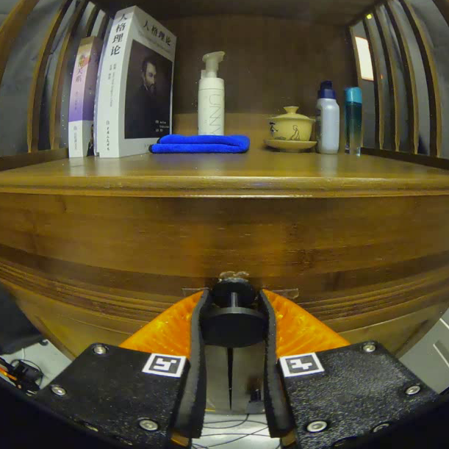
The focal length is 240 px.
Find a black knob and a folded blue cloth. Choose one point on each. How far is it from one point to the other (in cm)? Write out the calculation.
Black knob: at (232, 322), depth ≈ 11.0 cm
Folded blue cloth: at (200, 143), depth ≈ 33.3 cm
Gap across the image ≈ 16.7 cm
Depth gap = 33.3 − 11.0 = 22.3 cm
Distance = √(gap across the image² + depth gap²) = √(16.7² + 22.3²) = 27.9 cm
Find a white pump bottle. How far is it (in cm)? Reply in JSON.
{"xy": [211, 96], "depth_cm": 35.4}
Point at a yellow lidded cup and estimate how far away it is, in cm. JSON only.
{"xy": [291, 124], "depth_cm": 34.7}
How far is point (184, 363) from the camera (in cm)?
6.2
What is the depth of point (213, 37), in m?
0.412
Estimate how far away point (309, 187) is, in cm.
13.4
